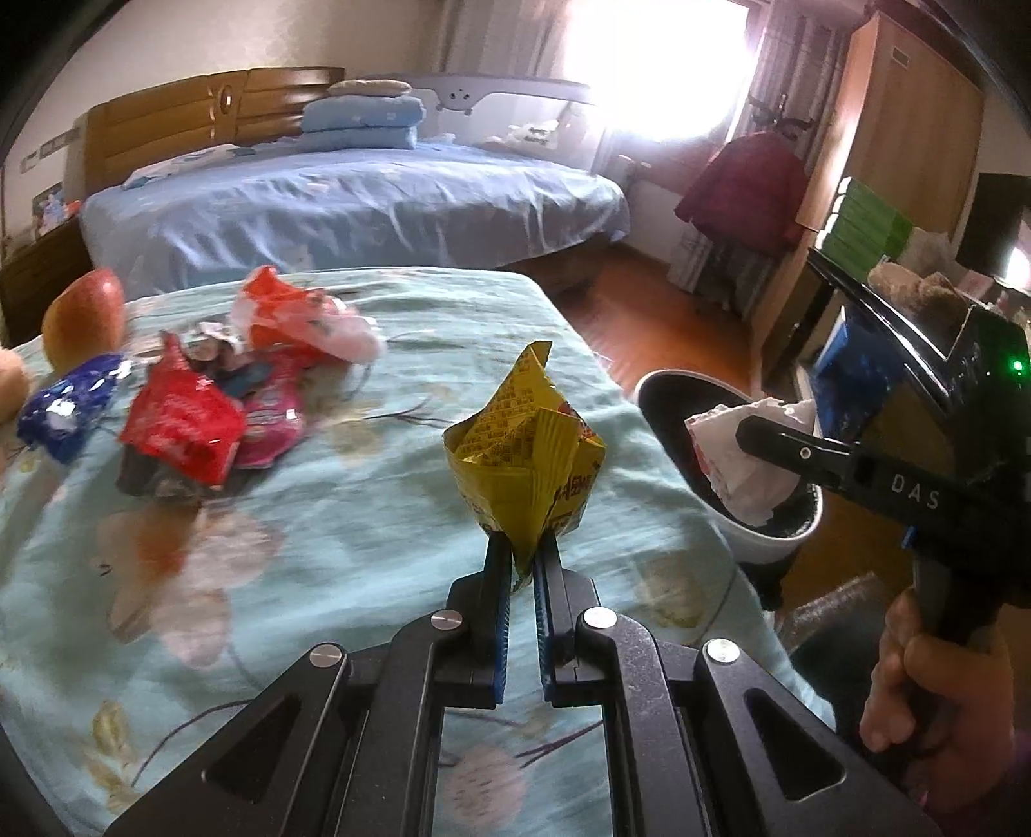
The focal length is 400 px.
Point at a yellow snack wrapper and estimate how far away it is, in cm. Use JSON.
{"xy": [524, 460], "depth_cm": 10.5}
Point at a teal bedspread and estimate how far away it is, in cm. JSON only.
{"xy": [306, 539], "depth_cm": 15.1}
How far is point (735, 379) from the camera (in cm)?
145.9
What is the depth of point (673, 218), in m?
2.073
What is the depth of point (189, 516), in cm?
13.8
